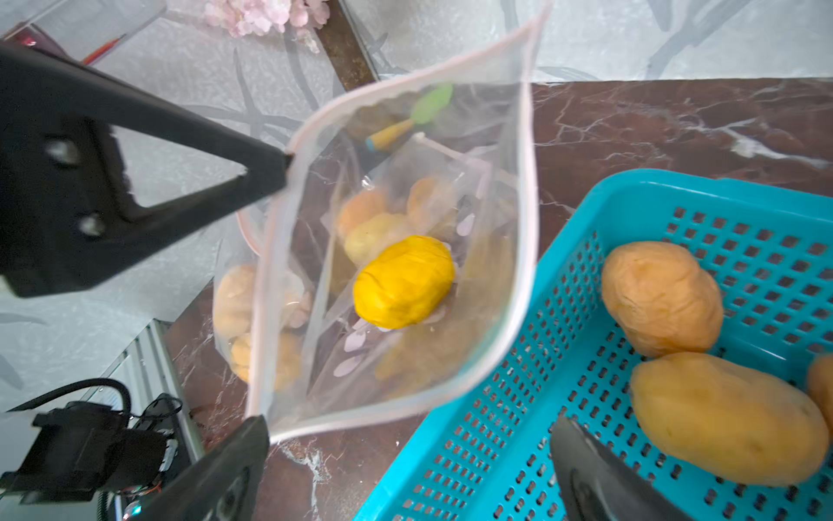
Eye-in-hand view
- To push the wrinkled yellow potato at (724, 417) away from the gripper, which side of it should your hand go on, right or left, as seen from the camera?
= left
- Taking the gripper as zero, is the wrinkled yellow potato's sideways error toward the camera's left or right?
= right
